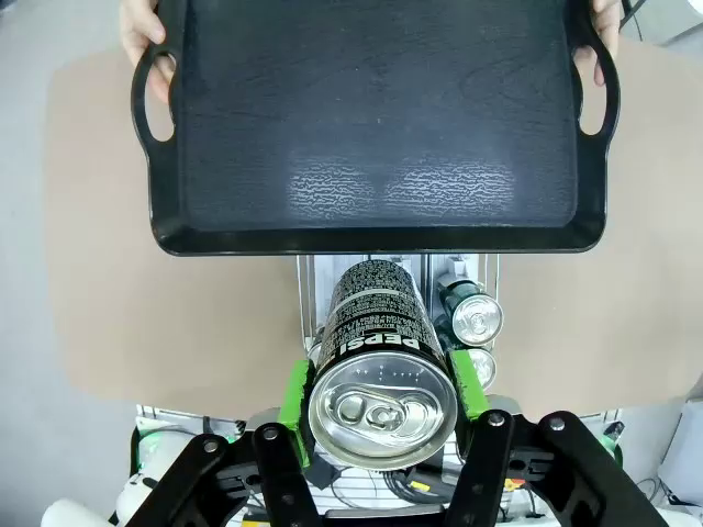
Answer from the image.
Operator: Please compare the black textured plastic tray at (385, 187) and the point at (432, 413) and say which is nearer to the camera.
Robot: point at (432, 413)
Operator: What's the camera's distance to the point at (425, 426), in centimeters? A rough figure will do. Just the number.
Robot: 12
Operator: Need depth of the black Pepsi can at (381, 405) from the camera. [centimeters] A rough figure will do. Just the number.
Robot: 12
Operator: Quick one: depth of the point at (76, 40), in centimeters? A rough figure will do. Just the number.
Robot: 129
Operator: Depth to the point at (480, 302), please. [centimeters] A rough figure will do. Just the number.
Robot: 37
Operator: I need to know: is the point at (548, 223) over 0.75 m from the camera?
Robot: no
